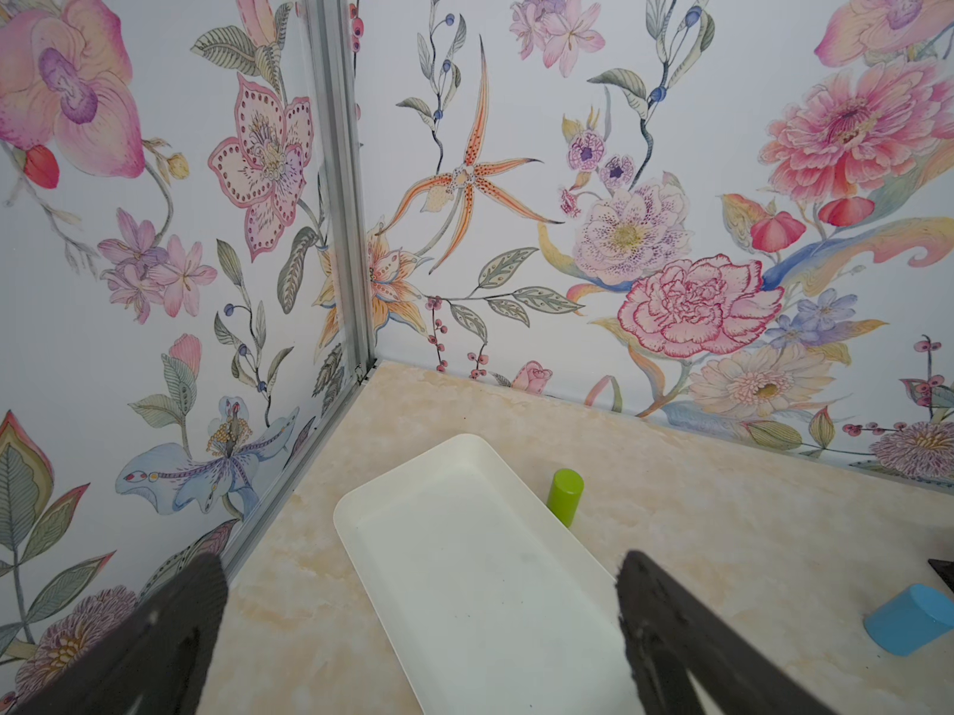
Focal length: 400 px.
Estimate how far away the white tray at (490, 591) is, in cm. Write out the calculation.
True size ~ 18.9 cm
Opposite edges: (394, 648), (590, 554)
Apparent size = sqrt((590 - 394)**2 + (648 - 554)**2) = 217 px
Distance from the camera = focal length * true size / apparent size = 400 * 18.9 / 217 = 34.8 cm
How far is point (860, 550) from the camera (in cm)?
40.9
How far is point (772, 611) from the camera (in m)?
0.365
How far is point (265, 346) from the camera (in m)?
0.463
